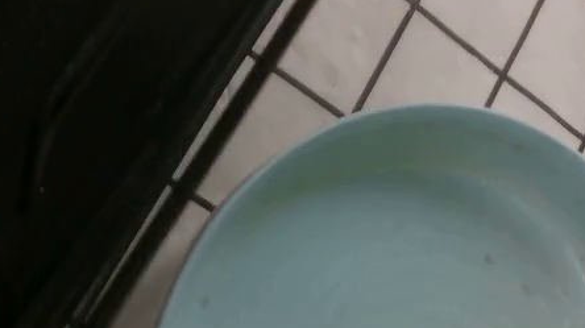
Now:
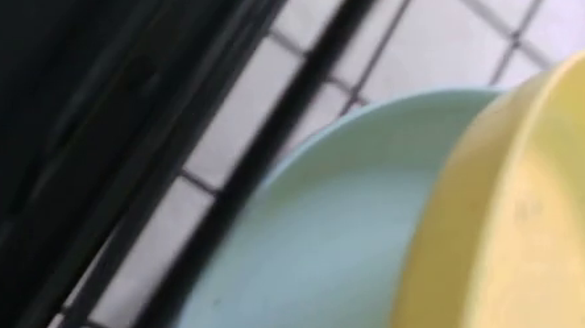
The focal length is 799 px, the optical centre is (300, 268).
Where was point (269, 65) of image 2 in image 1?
[269, 94]
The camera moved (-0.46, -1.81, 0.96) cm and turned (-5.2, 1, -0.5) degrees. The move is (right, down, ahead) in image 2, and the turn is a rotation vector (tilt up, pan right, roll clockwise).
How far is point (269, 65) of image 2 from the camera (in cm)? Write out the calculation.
In image 1: (269, 94)
Lens distortion: small
Without the rotation = (269, 94) rotated by (5.2, -1, 0.5) degrees = (256, 16)
Shift in y = 16 - 65 = -49 px
Pixels from centre = 16 - 268 = -252 px
Depth = (focal length * move down - pixels from centre * move ahead) / shift = (799 * (-1.81) - (-252) * 0.96) / (-49) = (-1446.19 - (-241.92)) / (-49) = -1204.27 / (-49) = 24.6 cm
